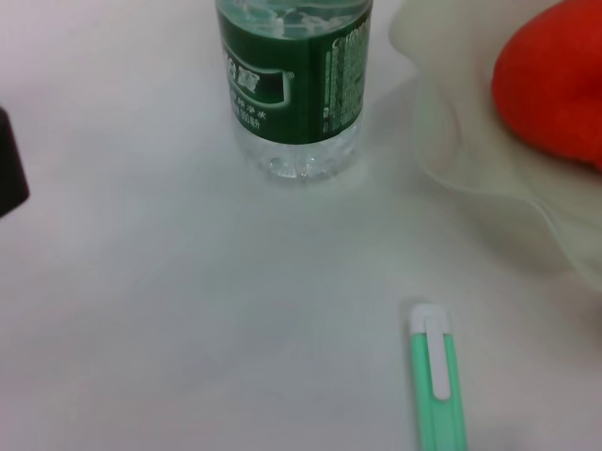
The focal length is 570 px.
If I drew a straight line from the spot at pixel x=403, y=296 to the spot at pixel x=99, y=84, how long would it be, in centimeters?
19.4

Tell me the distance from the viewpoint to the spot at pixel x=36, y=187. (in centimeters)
26.3

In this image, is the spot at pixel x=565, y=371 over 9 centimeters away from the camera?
Yes

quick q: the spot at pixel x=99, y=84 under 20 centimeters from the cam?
No

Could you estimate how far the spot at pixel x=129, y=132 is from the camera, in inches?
11.1

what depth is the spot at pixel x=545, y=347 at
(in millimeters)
219

